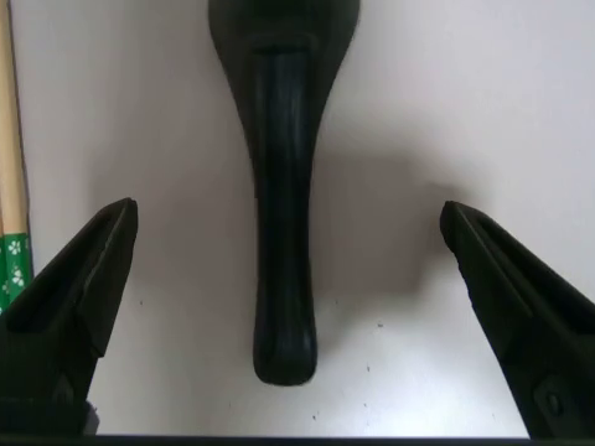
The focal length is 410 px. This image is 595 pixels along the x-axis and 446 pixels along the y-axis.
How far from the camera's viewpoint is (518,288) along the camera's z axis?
0.095 meters

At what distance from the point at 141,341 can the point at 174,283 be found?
0.027 metres

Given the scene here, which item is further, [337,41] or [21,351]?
[337,41]

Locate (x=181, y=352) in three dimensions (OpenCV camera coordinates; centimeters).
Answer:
(-4.6, 5.1, 15.7)

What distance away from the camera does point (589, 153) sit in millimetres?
155

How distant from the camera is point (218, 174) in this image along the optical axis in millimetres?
149

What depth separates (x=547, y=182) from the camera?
157 millimetres

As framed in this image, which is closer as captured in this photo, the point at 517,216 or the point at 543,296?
the point at 543,296

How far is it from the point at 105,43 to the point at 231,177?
0.215 ft

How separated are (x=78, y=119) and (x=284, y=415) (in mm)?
140

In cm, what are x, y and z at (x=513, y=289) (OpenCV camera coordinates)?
(4.9, 1.5, 9.6)

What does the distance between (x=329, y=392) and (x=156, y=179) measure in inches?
4.23

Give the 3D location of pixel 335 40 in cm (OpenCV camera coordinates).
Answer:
(1.2, -6.0, 13.4)

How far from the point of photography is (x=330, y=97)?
5.79 inches

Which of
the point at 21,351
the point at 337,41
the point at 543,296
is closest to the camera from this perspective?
the point at 21,351

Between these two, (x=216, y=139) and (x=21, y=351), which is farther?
(x=216, y=139)

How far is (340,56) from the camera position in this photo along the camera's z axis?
139 millimetres

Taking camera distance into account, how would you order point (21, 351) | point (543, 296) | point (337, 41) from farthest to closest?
point (337, 41) > point (543, 296) > point (21, 351)

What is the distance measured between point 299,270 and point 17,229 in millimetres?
102

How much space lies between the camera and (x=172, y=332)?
155 mm

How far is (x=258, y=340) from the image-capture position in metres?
0.147

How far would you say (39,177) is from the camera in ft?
0.468
